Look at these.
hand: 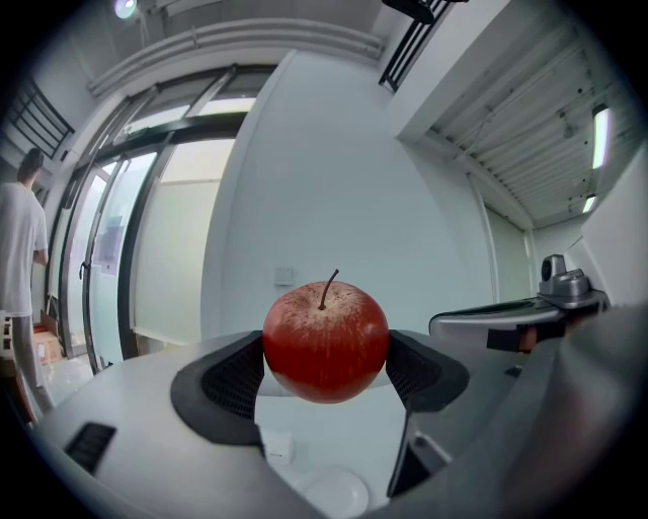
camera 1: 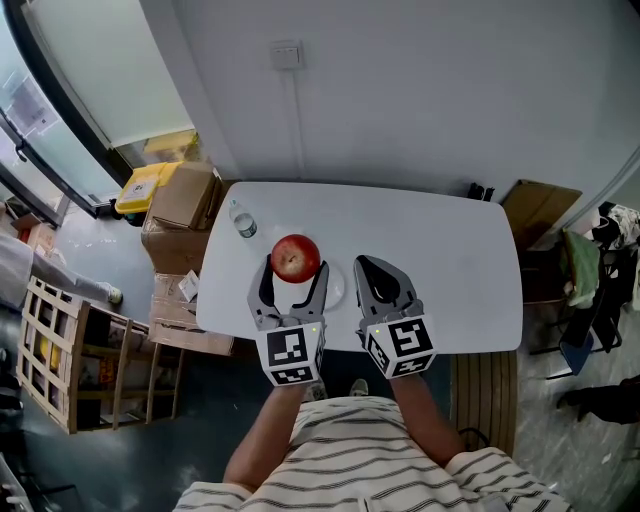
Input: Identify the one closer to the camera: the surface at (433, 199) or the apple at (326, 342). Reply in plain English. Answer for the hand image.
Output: The apple at (326, 342) is closest.
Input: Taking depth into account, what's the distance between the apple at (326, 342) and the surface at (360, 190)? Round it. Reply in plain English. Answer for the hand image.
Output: It's about 89 centimetres.
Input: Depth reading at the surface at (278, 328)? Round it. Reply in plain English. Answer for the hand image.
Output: The depth is 6 centimetres.
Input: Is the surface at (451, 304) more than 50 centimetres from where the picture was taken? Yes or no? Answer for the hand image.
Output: yes
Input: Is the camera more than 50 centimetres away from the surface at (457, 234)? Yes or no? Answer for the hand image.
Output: yes
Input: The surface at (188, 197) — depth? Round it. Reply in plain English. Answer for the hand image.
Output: It's roughly 87 centimetres from the lens.
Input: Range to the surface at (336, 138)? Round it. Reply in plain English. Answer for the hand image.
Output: The camera is 85 centimetres from the surface at (336, 138).
